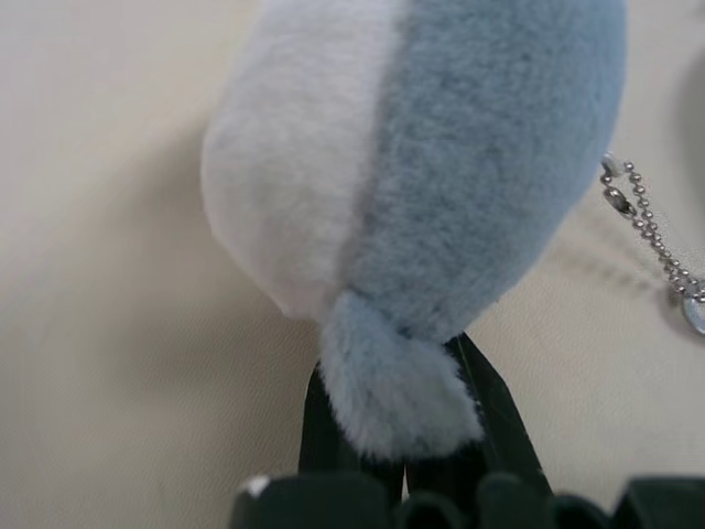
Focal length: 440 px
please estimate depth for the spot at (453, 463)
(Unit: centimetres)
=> Approximately 5.9 cm
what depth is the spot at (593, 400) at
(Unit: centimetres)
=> Approximately 11.1 cm
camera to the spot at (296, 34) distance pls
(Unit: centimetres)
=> Approximately 6.6 cm
